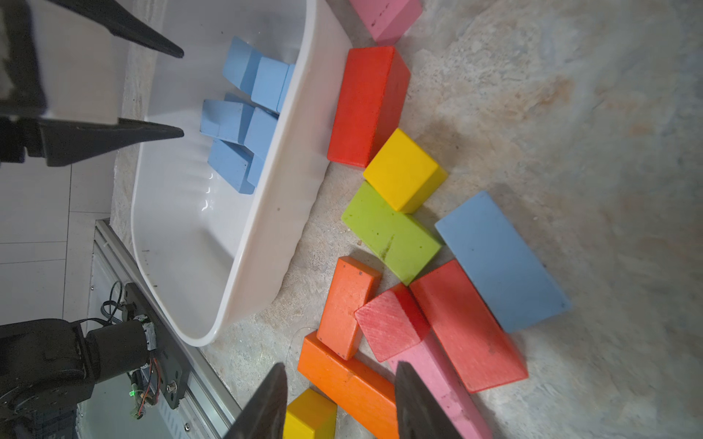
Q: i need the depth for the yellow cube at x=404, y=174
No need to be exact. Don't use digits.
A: thirteen centimetres
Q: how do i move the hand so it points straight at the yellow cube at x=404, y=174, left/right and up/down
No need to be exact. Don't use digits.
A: right: three centimetres / up: six centimetres
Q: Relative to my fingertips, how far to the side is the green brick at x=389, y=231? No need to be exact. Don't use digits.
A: right: three centimetres
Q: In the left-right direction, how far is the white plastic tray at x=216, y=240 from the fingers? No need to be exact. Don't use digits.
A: left: fourteen centimetres
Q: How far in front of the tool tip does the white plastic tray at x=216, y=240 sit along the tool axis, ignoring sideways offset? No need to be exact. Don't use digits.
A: seventeen centimetres
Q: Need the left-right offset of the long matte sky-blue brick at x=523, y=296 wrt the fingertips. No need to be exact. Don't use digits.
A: right: nine centimetres
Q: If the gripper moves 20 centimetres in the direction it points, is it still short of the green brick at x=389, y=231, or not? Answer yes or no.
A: no
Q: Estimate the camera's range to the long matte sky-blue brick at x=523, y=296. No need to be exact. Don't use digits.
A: twelve centimetres
